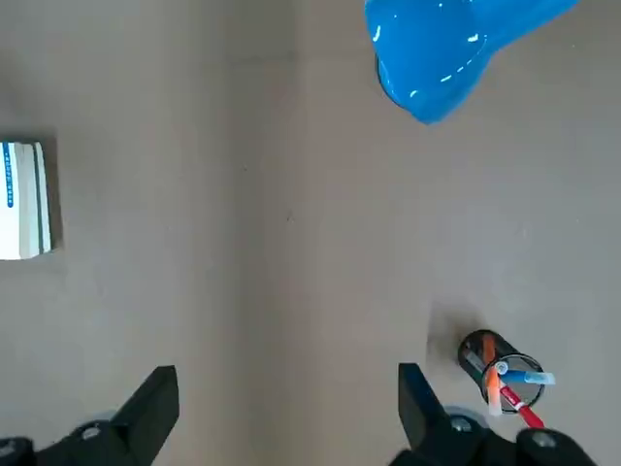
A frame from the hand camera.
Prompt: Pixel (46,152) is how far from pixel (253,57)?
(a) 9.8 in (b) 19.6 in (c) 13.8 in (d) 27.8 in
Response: (c) 13.8 in

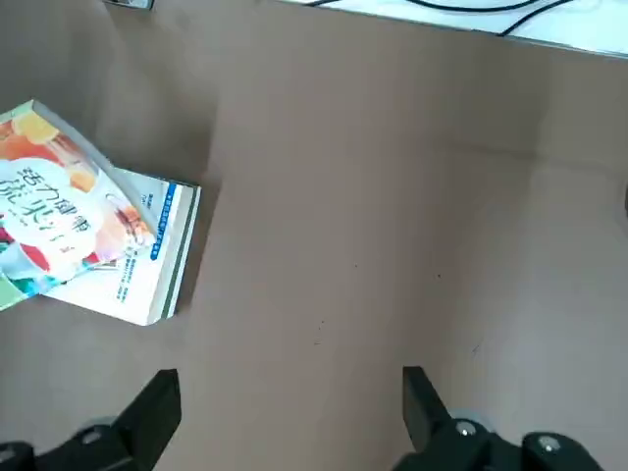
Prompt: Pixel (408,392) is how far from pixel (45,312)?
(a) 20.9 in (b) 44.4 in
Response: (a) 20.9 in

